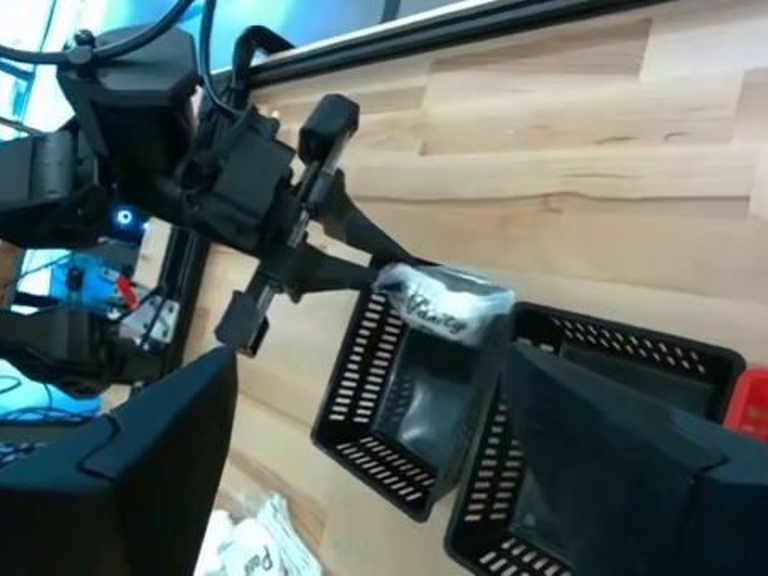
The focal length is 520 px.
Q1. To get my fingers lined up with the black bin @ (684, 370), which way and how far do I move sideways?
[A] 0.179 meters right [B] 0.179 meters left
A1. A

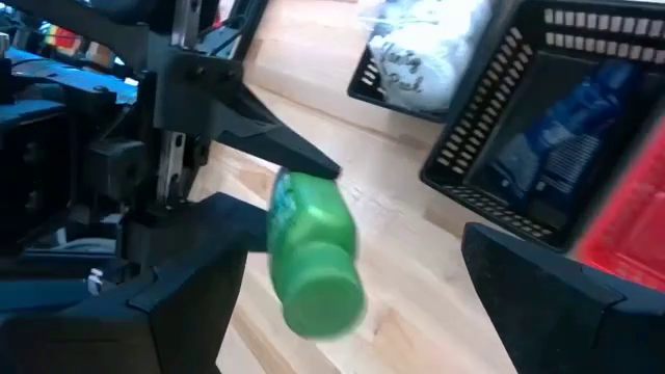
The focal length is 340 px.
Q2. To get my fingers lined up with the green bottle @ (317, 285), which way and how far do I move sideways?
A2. 0.014 meters left

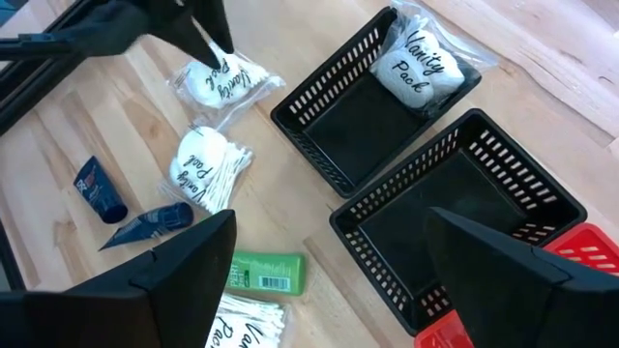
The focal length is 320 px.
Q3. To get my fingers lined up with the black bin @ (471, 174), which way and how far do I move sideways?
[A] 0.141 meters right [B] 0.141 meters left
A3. A

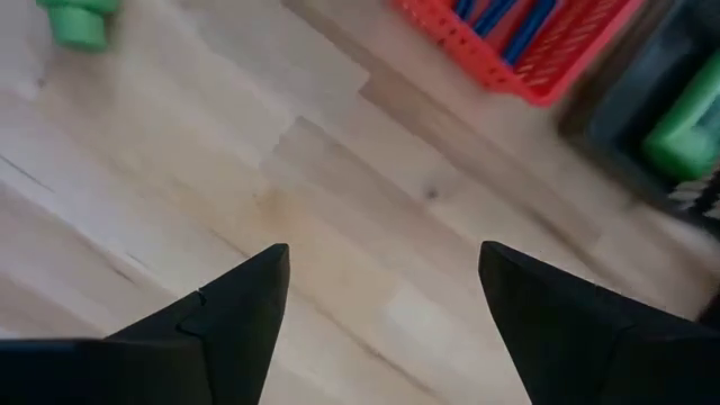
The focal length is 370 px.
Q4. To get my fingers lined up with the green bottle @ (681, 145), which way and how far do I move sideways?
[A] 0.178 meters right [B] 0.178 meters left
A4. A

